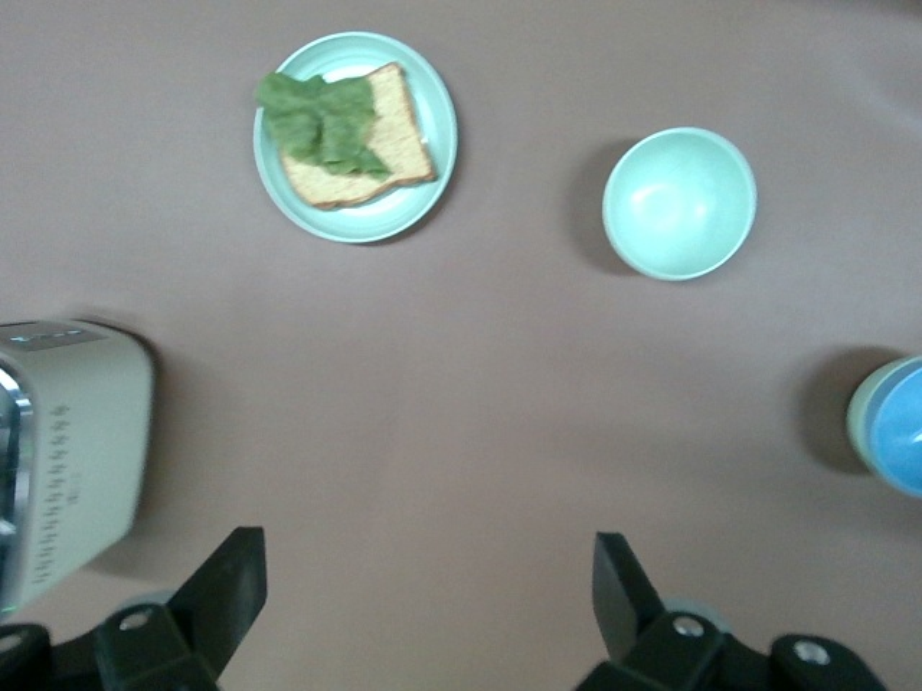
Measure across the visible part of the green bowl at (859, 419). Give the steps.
True size: about 10.6 cm
Opposite edges: (883, 366), (883, 480)
Apparent size = 480 - 366 = 114 px
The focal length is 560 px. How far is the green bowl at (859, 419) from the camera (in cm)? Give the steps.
Depth = focal length * true size / apparent size = 560 * 10.6 / 114 = 52.1 cm
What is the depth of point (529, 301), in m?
0.58
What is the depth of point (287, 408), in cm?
61.1
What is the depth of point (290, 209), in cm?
56.1
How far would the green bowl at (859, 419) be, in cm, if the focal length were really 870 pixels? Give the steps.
Depth = focal length * true size / apparent size = 870 * 10.6 / 114 = 80.9 cm
